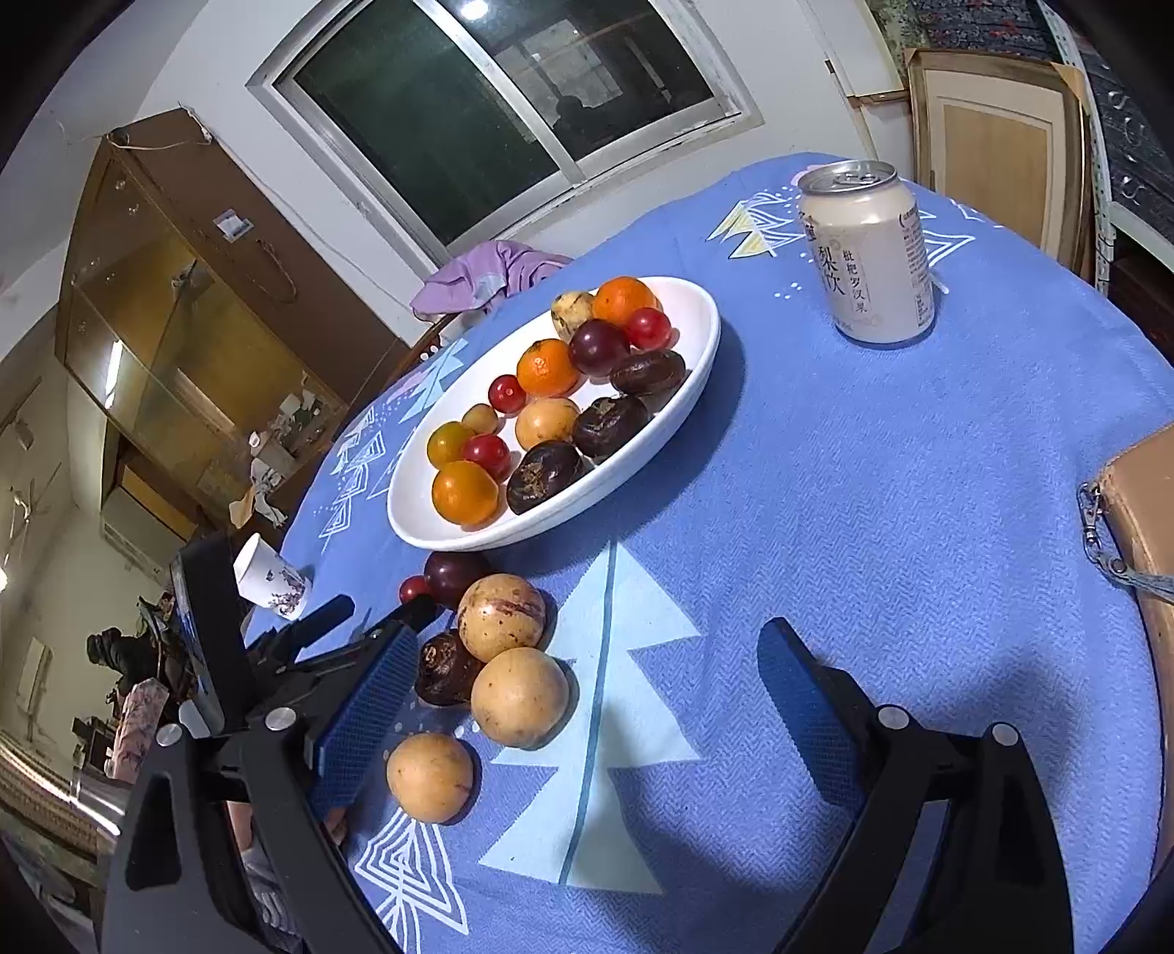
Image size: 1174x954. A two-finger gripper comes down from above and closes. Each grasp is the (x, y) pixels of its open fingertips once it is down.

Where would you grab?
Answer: [[432, 845], [453, 718]]

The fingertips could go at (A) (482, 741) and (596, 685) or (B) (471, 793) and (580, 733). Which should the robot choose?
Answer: A

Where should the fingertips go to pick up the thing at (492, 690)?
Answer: [[504, 770], [560, 635]]

